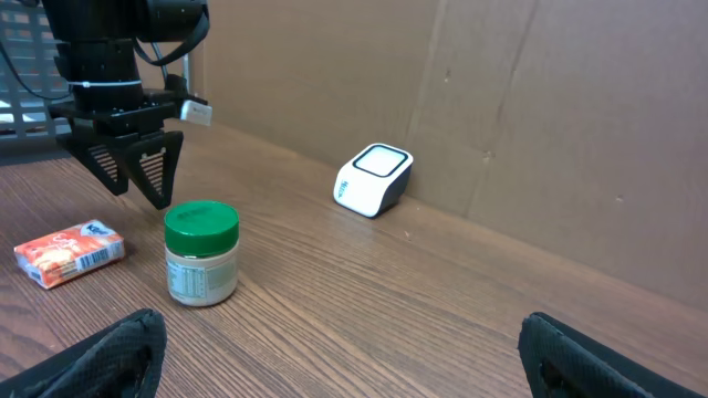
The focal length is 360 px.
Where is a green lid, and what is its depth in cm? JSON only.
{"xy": [199, 253], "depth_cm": 31.8}
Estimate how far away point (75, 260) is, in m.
0.35
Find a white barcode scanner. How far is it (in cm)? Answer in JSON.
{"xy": [372, 180], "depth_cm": 56.5}
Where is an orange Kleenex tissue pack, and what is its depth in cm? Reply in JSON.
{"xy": [68, 253], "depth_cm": 34.8}
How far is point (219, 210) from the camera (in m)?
0.35
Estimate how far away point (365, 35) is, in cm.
66.2
